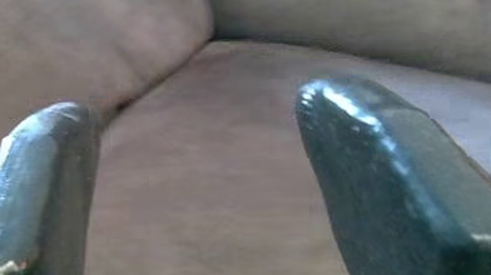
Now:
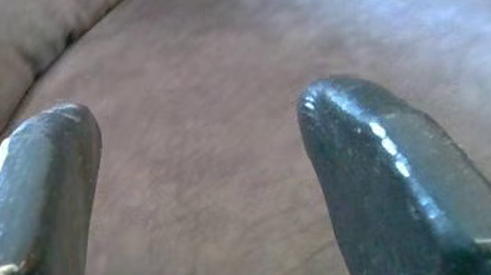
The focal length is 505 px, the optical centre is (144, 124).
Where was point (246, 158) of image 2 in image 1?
[271, 252]
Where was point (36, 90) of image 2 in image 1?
hidden
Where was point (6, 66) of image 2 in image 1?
hidden
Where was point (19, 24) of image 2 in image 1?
[82, 91]
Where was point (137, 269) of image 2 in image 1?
out of view
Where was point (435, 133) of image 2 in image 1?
on the gripper
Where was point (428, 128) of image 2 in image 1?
on the gripper
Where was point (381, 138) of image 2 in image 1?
on the gripper
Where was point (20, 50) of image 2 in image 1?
hidden
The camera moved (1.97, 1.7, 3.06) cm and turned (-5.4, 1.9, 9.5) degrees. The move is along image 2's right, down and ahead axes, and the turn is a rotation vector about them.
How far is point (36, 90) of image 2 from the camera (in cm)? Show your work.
Match in image 1: hidden, so can't triangulate
Depth ≈ 34.7 cm
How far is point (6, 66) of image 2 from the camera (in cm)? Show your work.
Match in image 1: hidden, so can't triangulate
Depth ≈ 32.1 cm
